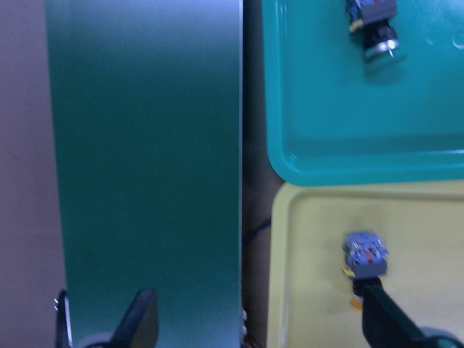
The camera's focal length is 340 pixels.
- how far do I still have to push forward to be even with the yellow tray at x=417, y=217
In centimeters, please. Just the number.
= 18.6
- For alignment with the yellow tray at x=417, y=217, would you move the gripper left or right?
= right
